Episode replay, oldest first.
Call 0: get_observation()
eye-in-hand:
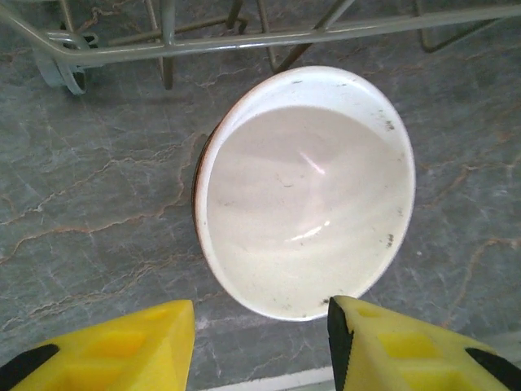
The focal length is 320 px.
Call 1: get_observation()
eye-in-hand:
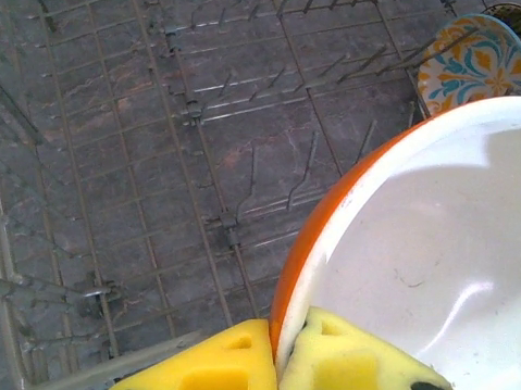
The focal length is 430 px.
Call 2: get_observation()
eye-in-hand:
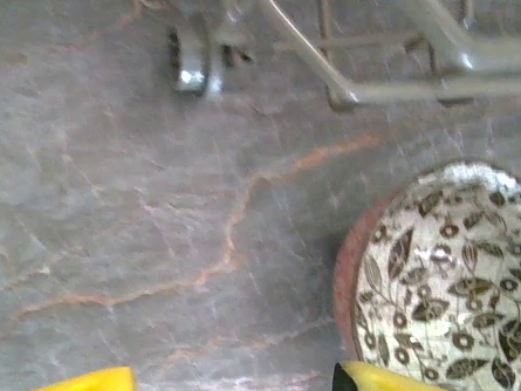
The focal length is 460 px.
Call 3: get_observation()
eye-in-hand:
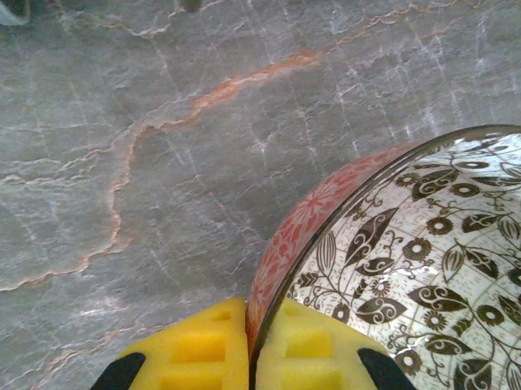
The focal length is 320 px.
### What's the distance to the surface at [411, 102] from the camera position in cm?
13.9

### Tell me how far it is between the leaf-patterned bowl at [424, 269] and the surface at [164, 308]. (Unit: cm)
10.7

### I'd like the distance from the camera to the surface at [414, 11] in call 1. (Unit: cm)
48.8

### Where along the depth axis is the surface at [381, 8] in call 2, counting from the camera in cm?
25.6

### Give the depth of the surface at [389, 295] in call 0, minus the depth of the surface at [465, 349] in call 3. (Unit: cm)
11.2

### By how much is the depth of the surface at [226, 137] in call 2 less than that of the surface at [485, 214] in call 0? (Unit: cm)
4.6

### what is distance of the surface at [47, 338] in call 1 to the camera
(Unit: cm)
33.3

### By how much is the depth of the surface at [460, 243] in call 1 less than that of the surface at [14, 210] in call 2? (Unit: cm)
4.2

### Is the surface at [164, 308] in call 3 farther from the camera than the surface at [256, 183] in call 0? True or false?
false

